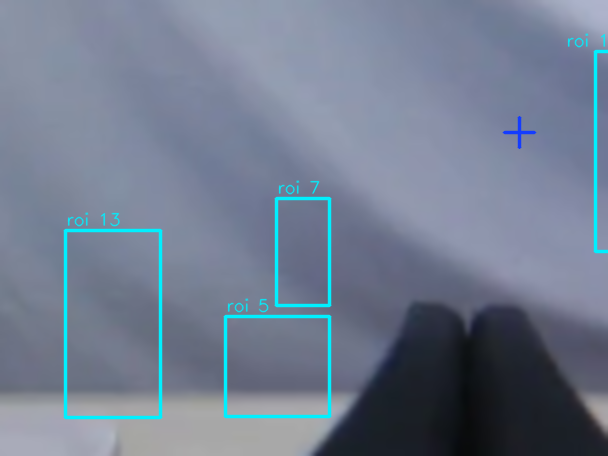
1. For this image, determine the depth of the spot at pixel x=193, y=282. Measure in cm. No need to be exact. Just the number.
137
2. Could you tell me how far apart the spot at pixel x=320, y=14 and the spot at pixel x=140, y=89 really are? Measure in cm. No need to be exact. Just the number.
22
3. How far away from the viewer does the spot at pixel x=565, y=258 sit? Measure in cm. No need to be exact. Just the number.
132
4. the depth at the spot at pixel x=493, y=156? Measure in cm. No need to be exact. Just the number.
128
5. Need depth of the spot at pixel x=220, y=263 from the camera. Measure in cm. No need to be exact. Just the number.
136
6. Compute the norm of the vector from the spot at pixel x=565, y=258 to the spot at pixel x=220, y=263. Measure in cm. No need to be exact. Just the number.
41
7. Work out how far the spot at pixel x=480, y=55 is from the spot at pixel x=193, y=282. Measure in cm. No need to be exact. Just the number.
44
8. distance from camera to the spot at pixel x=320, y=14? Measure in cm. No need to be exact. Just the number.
123
